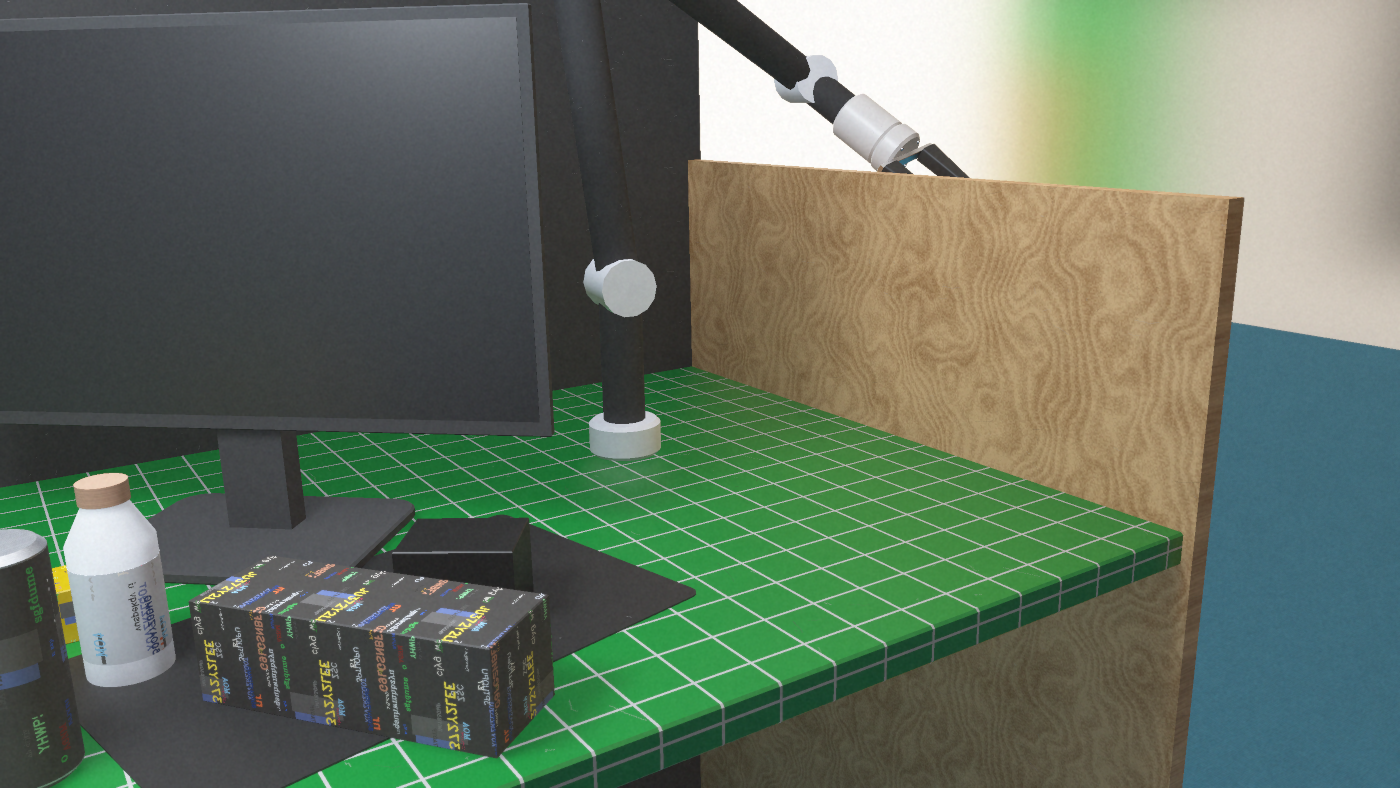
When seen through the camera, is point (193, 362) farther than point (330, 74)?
Yes

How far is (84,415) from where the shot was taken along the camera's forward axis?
917 mm

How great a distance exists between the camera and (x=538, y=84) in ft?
4.257

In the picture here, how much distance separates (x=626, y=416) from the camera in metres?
1.121

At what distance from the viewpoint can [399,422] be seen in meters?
0.881

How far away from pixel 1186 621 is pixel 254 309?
2.585ft

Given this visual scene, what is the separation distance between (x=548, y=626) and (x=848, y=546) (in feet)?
1.027

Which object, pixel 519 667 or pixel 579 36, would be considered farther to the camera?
pixel 579 36

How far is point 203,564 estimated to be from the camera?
863mm

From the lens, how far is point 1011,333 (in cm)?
103.3

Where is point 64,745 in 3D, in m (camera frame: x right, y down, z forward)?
(-0.341, 0.189, 0.606)

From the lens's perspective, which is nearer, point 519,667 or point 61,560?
point 519,667

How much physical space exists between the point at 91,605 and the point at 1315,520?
279.0 cm

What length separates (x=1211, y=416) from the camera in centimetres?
88.5

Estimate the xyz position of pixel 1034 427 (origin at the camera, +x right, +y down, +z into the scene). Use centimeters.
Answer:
(30.5, 3.1, 102.8)

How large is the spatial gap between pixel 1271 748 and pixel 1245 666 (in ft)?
0.909

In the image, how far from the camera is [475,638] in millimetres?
614
